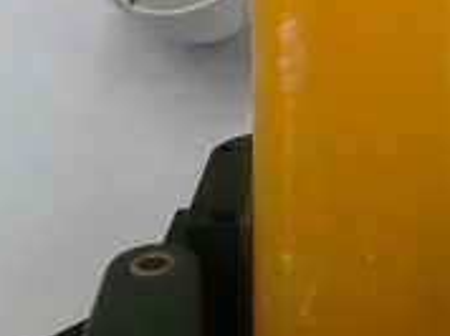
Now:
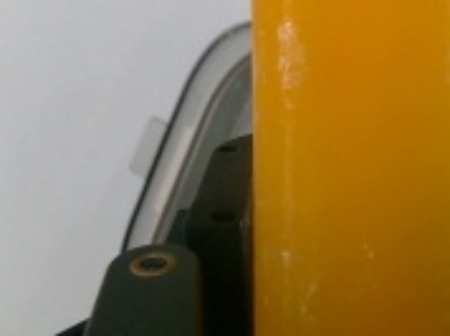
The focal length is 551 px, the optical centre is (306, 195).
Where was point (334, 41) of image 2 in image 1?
moved
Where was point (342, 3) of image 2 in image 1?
moved
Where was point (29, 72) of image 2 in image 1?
out of view
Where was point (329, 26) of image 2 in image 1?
moved
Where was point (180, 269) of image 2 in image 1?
on the gripper
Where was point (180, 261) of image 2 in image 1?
on the gripper
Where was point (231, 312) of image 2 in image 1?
on the gripper
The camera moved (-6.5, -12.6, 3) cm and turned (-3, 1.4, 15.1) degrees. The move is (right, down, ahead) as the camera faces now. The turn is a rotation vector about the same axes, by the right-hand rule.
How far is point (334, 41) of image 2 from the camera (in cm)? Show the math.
In image 1: it moved, so can't triangulate
Depth ≈ 7.7 cm
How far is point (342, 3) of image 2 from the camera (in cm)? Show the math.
In image 1: it moved, so can't triangulate
Depth ≈ 7.7 cm
